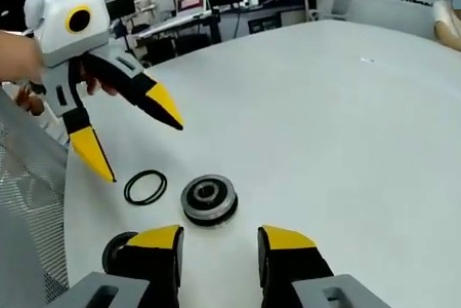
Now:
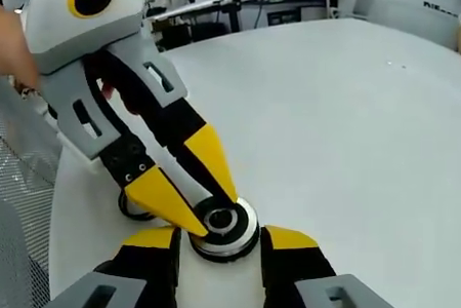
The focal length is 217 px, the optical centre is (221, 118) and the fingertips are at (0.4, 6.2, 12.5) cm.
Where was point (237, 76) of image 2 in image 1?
[219, 84]
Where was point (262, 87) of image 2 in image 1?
[242, 91]
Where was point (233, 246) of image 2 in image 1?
[216, 210]
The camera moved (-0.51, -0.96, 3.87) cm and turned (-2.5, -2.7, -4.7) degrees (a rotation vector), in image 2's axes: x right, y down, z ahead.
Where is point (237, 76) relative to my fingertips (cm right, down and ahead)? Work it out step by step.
Same point in image 1: (219, 84)
Lens distortion: small
Without the rotation = (219, 84) rotated by (2.5, 2.7, 4.7) degrees = (232, 75)
Shift in x = 232 - 237 = -5 px, too small to triangulate
Depth ≈ 32.9 cm
Right of the camera = (x - centre x) · depth / focal length = (237 - 221) · 32.9 / 217 = 2.4 cm
Down from the camera = (y - centre y) · depth / focal length = (76 - 118) · 32.9 / 217 = -6.4 cm
Offset = (right, down, depth) - fingertips = (2.4, -6.4, 32.9) - (0.4, 6.2, 12.5) = (2.0, -12.6, 20.4) cm
Between the fingers? no
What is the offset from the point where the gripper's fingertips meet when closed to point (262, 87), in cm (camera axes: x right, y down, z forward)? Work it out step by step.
Same point in image 1: (242, 91)
Lens distortion: small
Without the rotation = (242, 91) rotated by (2.5, 2.7, 4.7) degrees = (255, 83)
Shift in x = 255 - 262 = -7 px, too small to triangulate
Depth ≈ 28.5 cm
Right of the camera = (x - centre x) · depth / focal length = (262 - 221) · 28.5 / 217 = 5.4 cm
Down from the camera = (y - centre y) · depth / focal length = (87 - 118) · 28.5 / 217 = -4.1 cm
Offset = (right, down, depth) - fingertips = (5.4, -4.1, 28.5) - (0.4, 6.2, 12.5) = (5.0, -10.3, 16.0) cm
Between the fingers? no
